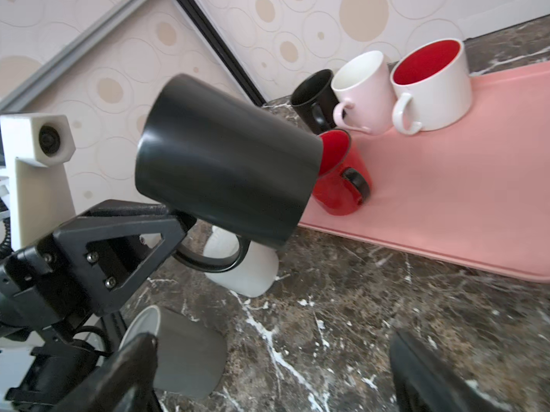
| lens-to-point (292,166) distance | 0.14 m |
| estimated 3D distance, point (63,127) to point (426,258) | 0.35 m |
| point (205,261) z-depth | 0.21 m |
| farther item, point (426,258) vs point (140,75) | Point (140,75) |
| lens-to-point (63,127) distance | 0.18 m |
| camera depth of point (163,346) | 0.30 m |
